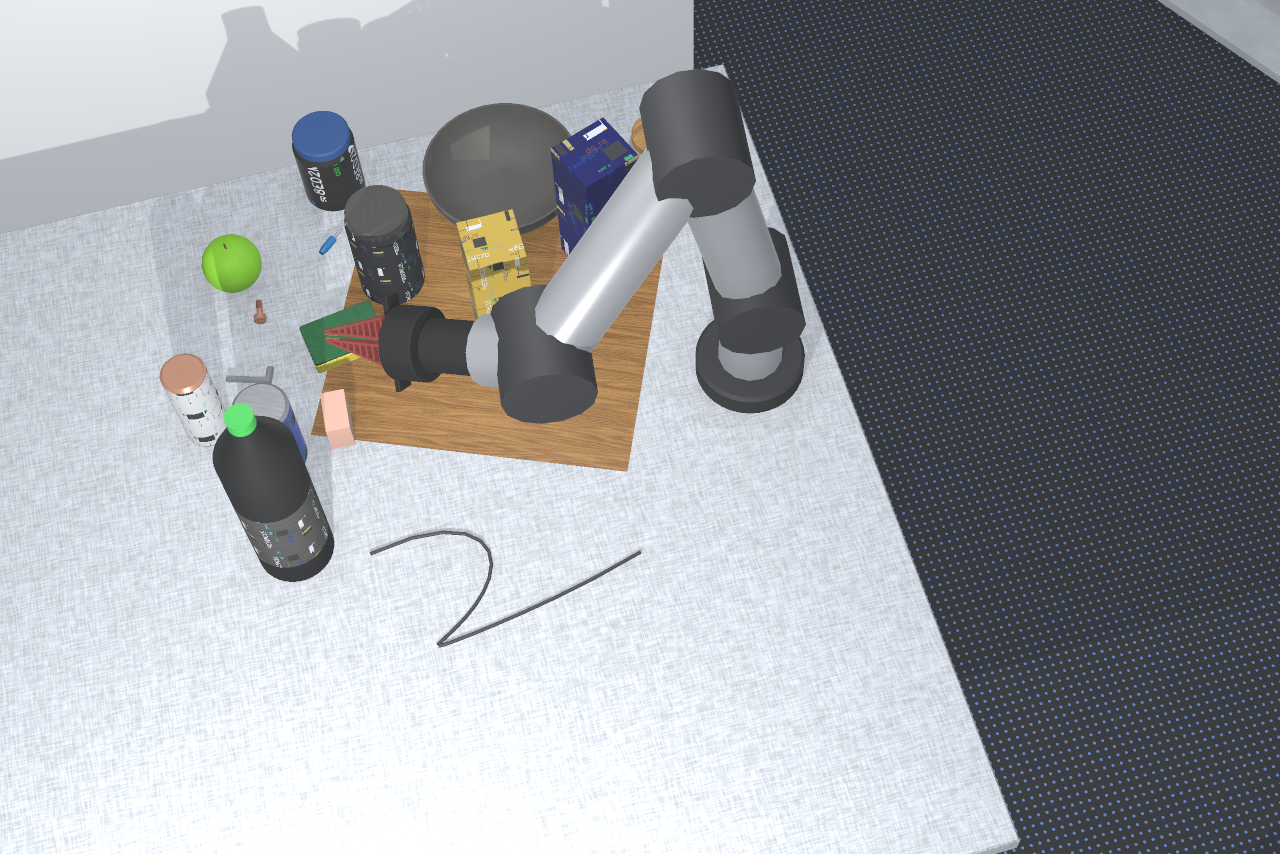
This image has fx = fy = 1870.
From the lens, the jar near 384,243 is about 2.19 m away.
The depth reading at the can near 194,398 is 2.12 m.
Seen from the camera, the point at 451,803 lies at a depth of 2.00 m.
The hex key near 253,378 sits 2.25 m from the camera.
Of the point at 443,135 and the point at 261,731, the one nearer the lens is the point at 261,731.
